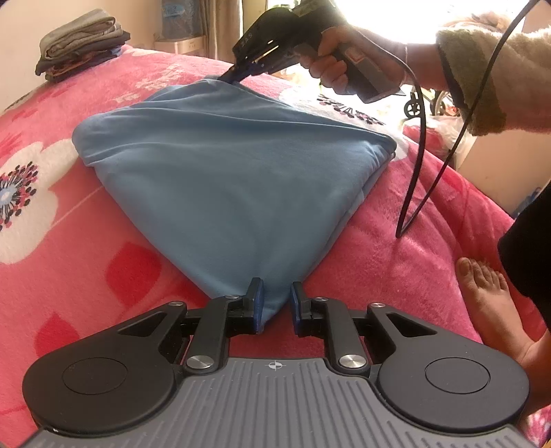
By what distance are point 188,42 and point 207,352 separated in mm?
1773

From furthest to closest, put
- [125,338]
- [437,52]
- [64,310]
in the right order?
1. [437,52]
2. [64,310]
3. [125,338]

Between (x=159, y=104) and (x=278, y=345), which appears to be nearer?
(x=278, y=345)

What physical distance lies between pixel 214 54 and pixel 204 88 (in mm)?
1493

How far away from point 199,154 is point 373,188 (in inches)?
6.74

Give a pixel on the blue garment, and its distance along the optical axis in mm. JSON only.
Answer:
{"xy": [227, 179], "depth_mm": 207}

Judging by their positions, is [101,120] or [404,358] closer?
[404,358]

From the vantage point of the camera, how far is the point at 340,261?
190mm

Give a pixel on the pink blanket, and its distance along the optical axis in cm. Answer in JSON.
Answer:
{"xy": [86, 241], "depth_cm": 17.7}

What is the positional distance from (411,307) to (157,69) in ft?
1.835

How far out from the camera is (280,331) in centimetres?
15.4

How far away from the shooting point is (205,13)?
1181 millimetres

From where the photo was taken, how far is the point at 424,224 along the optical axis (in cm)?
22.7

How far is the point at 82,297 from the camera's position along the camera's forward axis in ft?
0.486

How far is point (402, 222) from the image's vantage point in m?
0.213

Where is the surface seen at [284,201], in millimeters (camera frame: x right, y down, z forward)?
(7, -19, 200)

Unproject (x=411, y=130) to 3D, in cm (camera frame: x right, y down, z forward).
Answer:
(74.8, -52.5, 121.8)

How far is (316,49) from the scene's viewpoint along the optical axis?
22.8 centimetres

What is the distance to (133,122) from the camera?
235 millimetres
